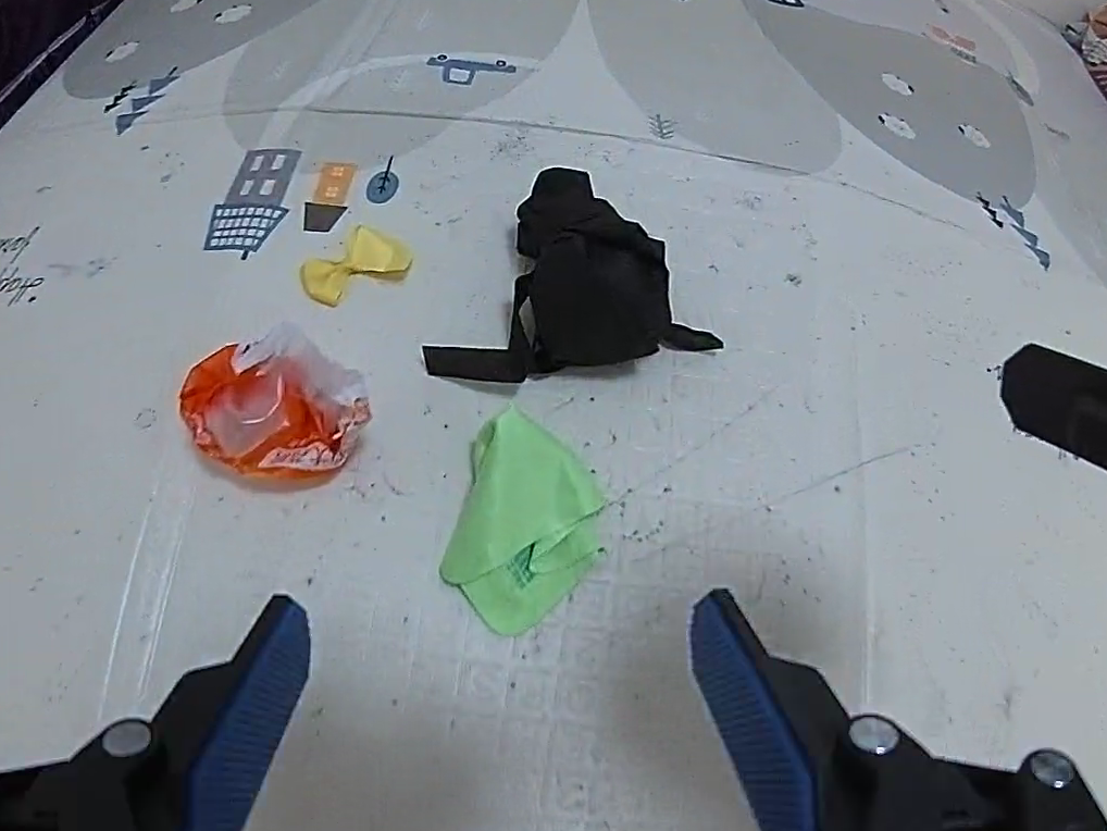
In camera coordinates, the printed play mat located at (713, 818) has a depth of 0.281 metres.
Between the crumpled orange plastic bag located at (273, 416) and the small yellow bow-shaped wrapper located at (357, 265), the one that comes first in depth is the crumpled orange plastic bag.
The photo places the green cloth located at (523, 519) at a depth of 0.327 metres.
